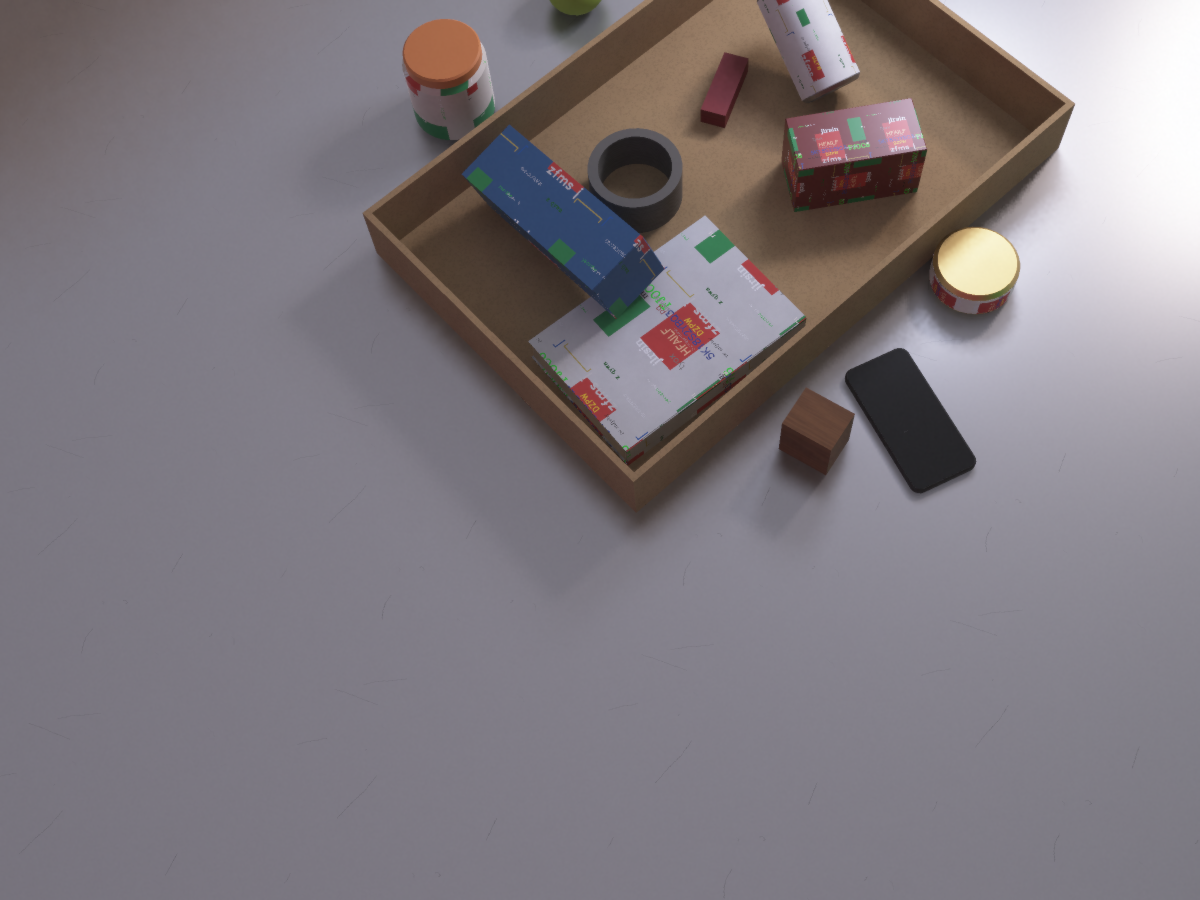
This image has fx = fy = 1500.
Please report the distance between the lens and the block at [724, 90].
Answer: 1.59 m
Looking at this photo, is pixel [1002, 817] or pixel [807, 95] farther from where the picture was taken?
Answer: pixel [807, 95]
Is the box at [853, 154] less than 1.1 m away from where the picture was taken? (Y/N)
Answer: N
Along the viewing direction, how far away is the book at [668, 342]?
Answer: 1.45 m
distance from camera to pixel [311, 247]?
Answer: 1.57 m
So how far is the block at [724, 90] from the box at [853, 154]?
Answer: 0.18 m
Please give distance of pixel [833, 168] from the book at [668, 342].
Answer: 0.24 m
